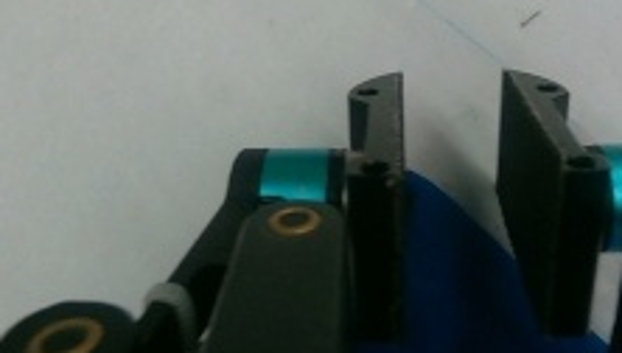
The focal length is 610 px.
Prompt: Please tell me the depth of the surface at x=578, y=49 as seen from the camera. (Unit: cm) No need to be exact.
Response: 11cm

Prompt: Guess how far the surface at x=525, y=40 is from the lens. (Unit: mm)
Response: 116mm

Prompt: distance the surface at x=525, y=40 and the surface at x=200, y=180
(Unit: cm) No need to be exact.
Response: 7cm

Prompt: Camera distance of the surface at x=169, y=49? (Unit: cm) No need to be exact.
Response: 13cm

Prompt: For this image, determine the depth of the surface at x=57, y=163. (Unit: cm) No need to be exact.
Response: 13cm

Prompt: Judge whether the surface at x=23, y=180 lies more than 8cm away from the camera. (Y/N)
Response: Y

